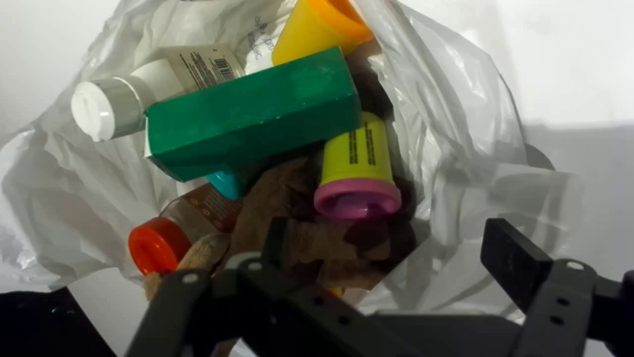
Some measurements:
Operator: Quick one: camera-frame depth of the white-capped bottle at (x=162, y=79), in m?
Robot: The white-capped bottle at (x=162, y=79) sits about 0.211 m away.
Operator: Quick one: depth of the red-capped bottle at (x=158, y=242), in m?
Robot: The red-capped bottle at (x=158, y=242) sits about 0.220 m away.
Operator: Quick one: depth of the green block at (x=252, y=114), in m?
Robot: The green block at (x=252, y=114) sits about 0.188 m away.
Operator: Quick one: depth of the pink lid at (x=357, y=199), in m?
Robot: The pink lid at (x=357, y=199) sits about 0.214 m away.
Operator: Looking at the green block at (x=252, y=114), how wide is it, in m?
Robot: My estimate is 0.046 m.
